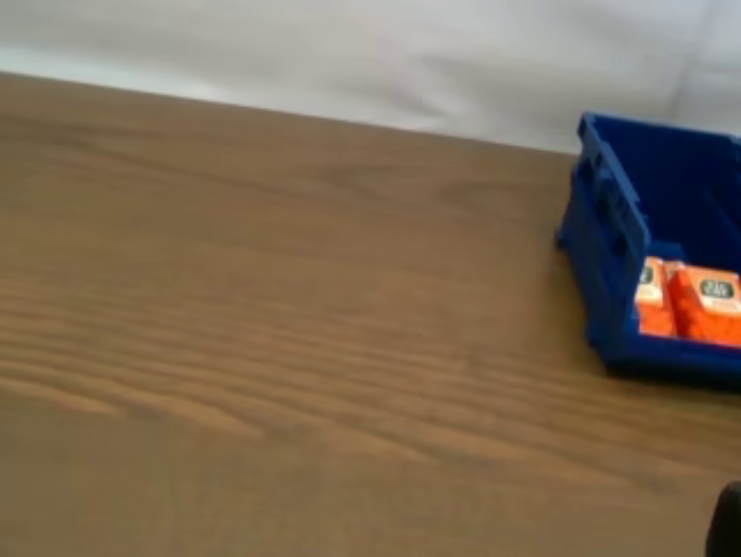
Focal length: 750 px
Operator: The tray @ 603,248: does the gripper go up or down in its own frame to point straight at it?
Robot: Down
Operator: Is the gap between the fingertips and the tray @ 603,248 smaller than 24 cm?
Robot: No
